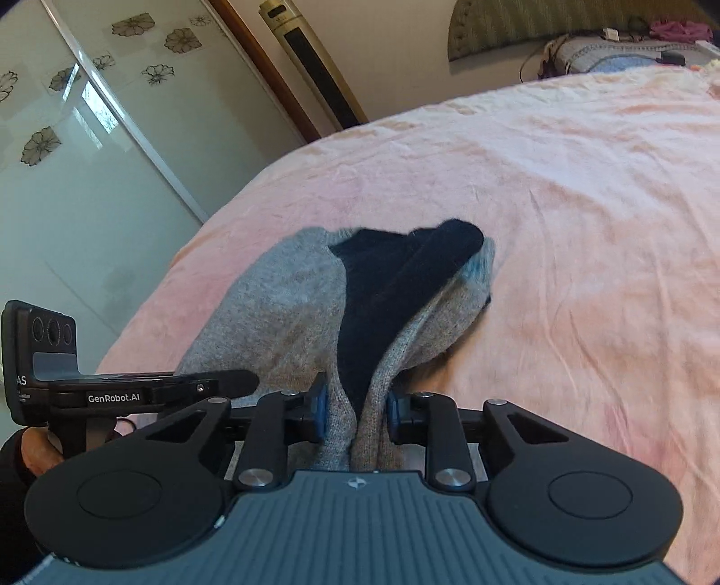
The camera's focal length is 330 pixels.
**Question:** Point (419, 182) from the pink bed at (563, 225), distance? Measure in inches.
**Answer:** Best guess: 7.2 inches.

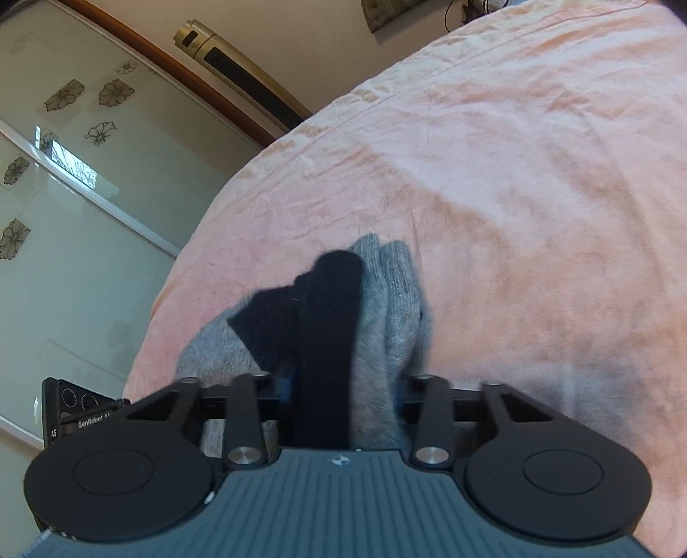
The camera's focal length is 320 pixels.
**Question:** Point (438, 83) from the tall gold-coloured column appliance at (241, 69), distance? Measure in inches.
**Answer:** Best guess: 38.7 inches.

